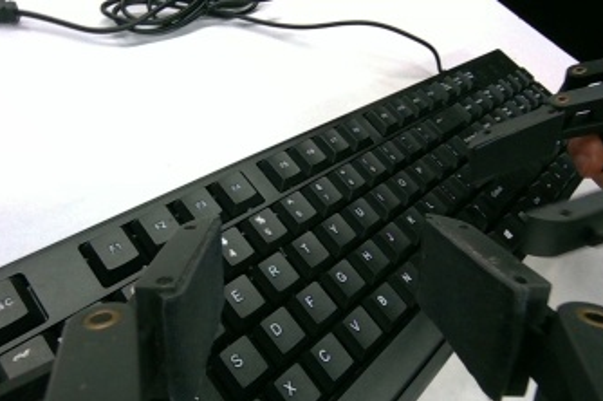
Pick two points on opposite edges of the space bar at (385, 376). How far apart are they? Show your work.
True span: about 1.5 cm
Edges: (372, 365), (400, 390)
Span in the image = sqrt((400 - 372)^2 + (390 - 365)^2) = 38 px
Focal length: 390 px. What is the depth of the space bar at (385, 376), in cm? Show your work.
Distance from the camera = focal length * true span / span in the image = 390 * 1.5 / 38 = 15.4 cm
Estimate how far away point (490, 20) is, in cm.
44.5
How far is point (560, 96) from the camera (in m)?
0.17
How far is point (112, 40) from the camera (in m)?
0.23
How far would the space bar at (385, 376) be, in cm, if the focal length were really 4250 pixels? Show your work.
Distance from the camera = focal length * true span / span in the image = 4250 * 1.5 / 38 = 167.8 cm
